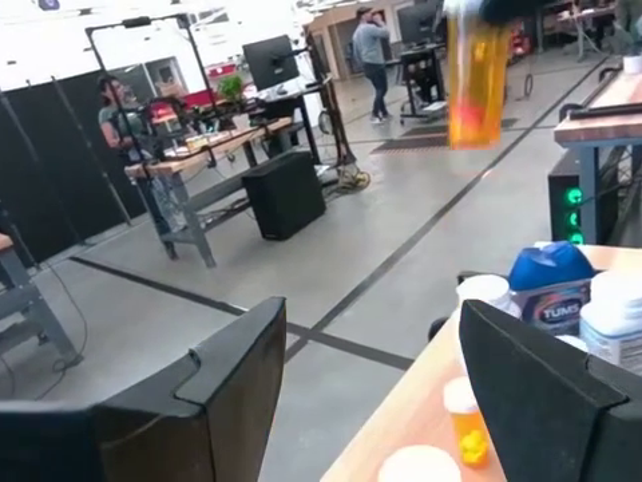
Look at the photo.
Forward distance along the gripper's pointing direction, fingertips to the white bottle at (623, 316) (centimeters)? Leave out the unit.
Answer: 17.4
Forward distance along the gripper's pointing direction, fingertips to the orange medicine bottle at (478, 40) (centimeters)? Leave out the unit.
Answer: 9.8
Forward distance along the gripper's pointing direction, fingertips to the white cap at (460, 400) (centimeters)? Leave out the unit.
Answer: 13.7
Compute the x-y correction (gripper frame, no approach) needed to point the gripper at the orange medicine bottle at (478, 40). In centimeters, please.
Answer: 4.5 to the right; 7.3 up
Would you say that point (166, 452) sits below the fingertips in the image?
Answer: yes
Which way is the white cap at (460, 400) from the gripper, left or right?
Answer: right
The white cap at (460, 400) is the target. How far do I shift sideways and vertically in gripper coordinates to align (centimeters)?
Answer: 6.7 to the right; 13.9 down
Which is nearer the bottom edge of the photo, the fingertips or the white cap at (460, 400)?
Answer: the white cap at (460, 400)
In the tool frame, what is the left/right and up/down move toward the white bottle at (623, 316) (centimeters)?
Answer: 18.9 to the right; 9.7 down
